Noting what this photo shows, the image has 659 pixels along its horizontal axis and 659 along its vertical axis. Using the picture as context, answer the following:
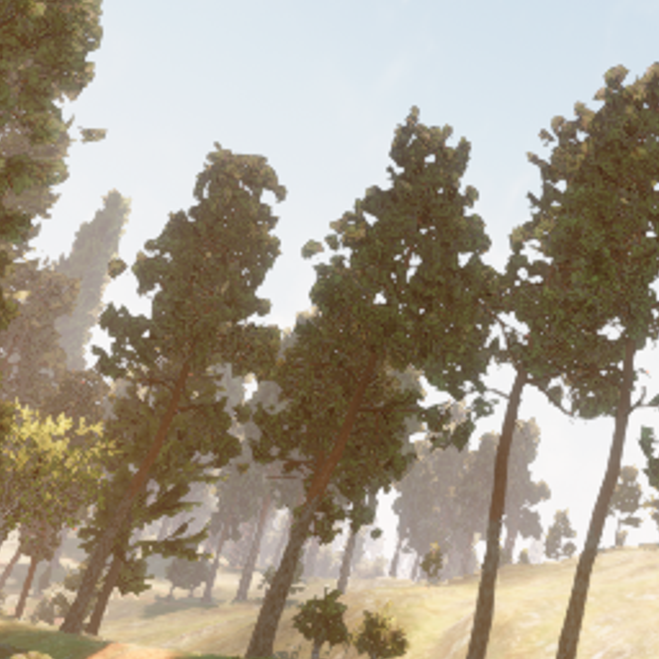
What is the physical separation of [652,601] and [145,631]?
52.1 meters

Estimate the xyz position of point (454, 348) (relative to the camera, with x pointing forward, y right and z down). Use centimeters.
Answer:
(4137, 664, 95)

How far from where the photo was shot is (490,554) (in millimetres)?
41294

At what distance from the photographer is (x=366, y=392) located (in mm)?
47306

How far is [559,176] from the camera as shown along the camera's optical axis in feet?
158

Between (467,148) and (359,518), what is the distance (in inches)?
889

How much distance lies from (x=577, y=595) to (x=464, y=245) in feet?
63.7

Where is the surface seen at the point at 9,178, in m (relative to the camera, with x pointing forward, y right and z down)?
(49.07, -16.36, -8.23)

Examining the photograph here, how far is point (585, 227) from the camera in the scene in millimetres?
44388

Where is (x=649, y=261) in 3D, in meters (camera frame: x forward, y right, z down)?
(36.60, 15.29, -3.23)

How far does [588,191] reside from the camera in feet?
140

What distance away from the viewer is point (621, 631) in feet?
150

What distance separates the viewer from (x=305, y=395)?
47674 mm

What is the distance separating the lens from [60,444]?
5587cm

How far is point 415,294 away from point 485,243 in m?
6.97

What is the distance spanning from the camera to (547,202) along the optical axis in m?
49.2

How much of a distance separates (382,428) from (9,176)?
79.9 ft

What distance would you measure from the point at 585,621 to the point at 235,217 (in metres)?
33.5
